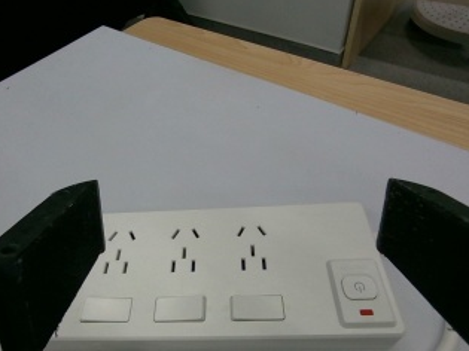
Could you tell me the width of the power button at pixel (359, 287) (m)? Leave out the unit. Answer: 0.013
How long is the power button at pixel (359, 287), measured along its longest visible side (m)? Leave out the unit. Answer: 0.019
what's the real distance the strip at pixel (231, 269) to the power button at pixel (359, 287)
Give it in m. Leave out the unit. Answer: 0.073
